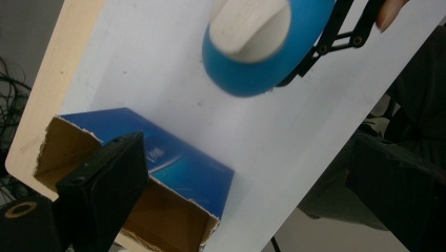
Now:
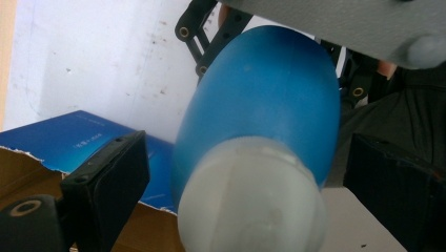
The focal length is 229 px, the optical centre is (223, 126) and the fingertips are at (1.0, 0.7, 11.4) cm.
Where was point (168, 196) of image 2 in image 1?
[195, 192]
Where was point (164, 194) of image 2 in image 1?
[191, 189]
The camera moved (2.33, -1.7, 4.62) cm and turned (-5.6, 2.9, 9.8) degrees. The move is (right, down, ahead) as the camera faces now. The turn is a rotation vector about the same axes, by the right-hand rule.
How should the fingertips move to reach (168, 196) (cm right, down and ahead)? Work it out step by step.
Same point in image 1: (195, 192)
Lens distortion: small
Corrected for the turn = (195, 192) rotated by (5.6, -2.9, -9.8) degrees = (194, 173)
Parallax in x = 194 - 168 = 26 px
Pixels from centre = 194 - 223 = -29 px
Depth = (focal length * move right - pixels from centre * move ahead) / parallax = (229 * 2.33 - (-29) * 4.62) / 26 = (533.57 - (-133.98)) / 26 = 667.55 / 26 = 25.7 cm
Right of the camera ~ -6.1 cm
Down from the camera ~ 8.0 cm
From the fingertips = (right, down, depth) - fingertips = (-6.1, 8.0, 25.7) - (1.0, 0.7, 11.4) = (-7.1, 7.3, 14.3) cm
Between the fingers? no
